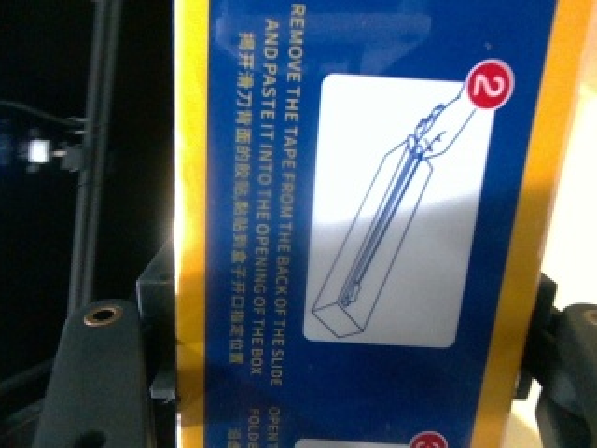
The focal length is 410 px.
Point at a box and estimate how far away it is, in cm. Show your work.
Position in the image: (374, 112)
Edge pixels: (176, 223), (545, 223)
Size in pixels = 545 - 176 = 369 px
Actual size ≈ 6.2 cm
Distance from the camera = focal length * actual size / size in pixels = 410 * 6.2 / 369 = 6.9 cm
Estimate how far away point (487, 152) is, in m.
0.065
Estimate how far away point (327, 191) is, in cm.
6.7
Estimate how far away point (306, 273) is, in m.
0.070
